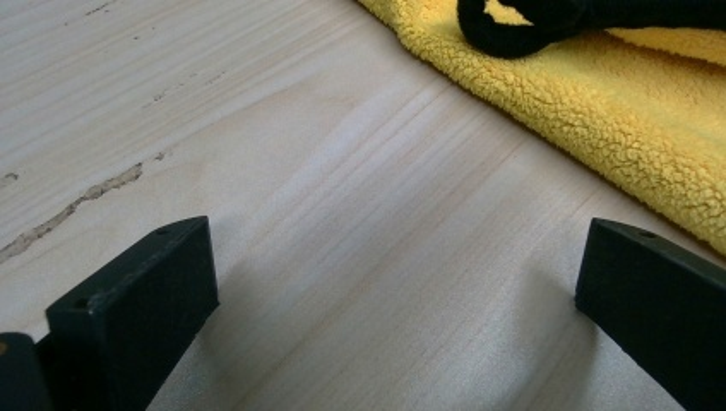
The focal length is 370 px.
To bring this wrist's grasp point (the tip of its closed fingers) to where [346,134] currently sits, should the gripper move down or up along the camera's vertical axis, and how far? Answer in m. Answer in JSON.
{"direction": "up", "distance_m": 0.030}

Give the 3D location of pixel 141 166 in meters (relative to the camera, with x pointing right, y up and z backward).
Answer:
(-0.069, 0.012, -0.115)

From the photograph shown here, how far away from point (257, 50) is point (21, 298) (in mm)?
105

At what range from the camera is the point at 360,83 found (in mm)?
130

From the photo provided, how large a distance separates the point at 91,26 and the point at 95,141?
0.193 ft

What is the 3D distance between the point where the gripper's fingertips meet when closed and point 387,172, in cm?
1.8

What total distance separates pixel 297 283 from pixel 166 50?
0.105m

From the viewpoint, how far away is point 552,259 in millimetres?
101

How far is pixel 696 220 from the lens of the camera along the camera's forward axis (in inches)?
3.91

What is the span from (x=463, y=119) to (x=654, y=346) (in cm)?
8.1

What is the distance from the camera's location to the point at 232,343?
3.60 inches

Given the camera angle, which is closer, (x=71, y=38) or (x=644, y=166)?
(x=644, y=166)

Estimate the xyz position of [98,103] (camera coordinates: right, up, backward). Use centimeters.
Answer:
(-9.1, 3.5, -12.7)

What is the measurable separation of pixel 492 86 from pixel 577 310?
0.236 feet

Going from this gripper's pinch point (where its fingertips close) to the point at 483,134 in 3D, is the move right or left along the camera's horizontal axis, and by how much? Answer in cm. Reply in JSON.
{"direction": "right", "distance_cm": 2.9}

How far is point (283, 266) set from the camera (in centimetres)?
10.1

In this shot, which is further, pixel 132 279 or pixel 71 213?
pixel 71 213

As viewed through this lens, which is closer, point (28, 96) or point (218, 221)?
point (218, 221)

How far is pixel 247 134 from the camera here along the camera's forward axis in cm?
12.0

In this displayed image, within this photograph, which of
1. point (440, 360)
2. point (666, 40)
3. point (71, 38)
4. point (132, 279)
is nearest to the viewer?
point (132, 279)

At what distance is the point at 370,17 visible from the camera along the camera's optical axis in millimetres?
146

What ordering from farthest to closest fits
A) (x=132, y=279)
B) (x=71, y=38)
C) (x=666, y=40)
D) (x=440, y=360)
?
1. (x=71, y=38)
2. (x=666, y=40)
3. (x=440, y=360)
4. (x=132, y=279)

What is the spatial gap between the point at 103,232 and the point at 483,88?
12.4cm

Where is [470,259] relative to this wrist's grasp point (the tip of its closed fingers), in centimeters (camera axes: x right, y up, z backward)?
(2.0, -0.7, 1.2)

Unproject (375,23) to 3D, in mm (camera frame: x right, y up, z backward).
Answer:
(5, 71, -144)

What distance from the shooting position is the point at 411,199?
0.110 metres

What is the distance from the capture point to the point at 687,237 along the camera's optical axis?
10.4cm
